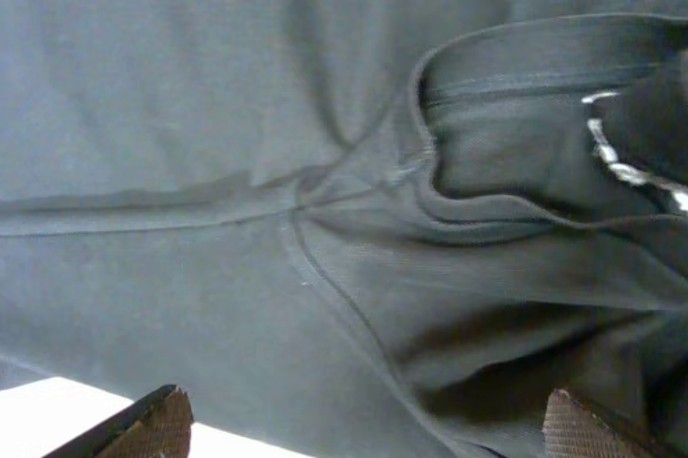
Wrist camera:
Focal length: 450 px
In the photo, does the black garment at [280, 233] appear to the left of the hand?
Yes.
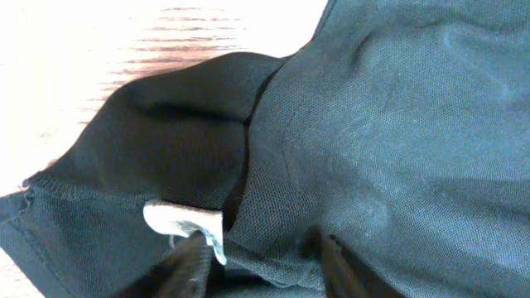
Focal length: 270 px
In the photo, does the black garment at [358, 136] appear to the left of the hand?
No.
